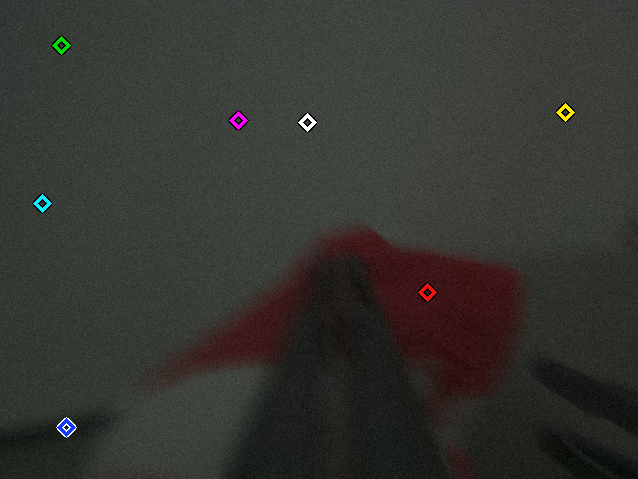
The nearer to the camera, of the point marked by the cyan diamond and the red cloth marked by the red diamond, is the red cloth marked by the red diamond.
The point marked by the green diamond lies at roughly 42 cm from the camera.
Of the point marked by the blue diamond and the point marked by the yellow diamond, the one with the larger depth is the point marked by the yellow diamond.
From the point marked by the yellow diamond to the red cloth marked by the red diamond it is 99 cm.
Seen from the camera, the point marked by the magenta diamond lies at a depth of 54 cm.
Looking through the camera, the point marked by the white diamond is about 58 cm away.
